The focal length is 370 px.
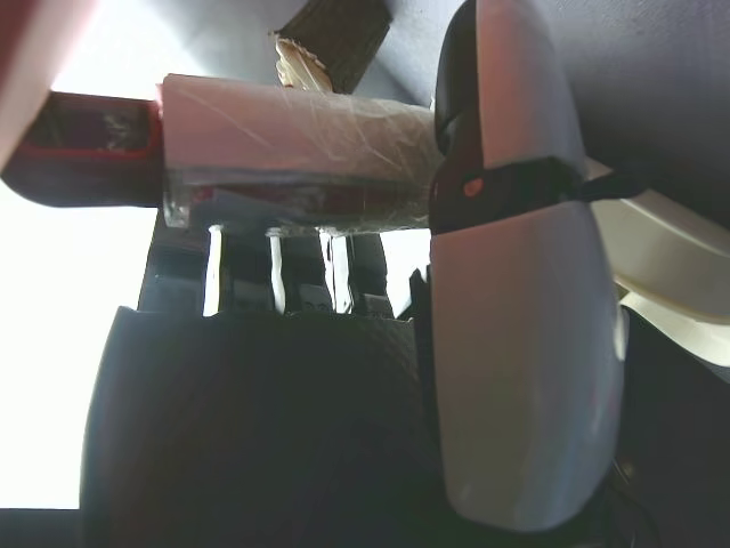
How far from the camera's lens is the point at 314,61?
0.19 metres

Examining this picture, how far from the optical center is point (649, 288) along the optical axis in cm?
11.8

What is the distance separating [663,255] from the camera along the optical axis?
0.11 m

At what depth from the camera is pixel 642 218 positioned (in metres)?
0.12

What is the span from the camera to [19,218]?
305mm

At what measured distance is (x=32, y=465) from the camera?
0.44 metres

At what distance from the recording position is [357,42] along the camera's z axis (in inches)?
7.68

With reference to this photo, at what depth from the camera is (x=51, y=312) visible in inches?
13.81

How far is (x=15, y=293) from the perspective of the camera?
0.33m

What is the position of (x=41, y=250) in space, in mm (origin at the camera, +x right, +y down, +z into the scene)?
(-303, -41, 323)
